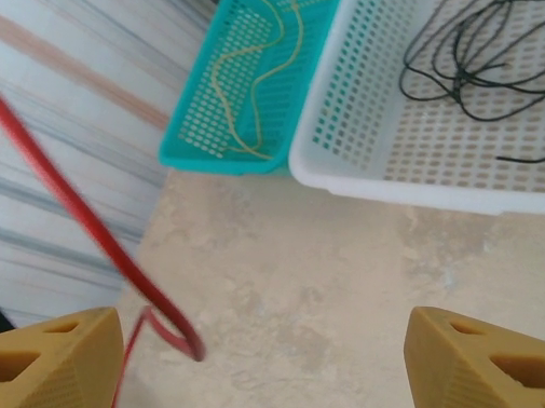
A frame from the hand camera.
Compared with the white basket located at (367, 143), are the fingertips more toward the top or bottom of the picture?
Bottom.
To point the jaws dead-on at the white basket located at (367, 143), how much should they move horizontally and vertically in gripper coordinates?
Right: 11.1 cm and down: 10.7 cm.
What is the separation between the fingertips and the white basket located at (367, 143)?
39.5 cm.
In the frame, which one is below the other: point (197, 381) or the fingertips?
Point (197, 381).
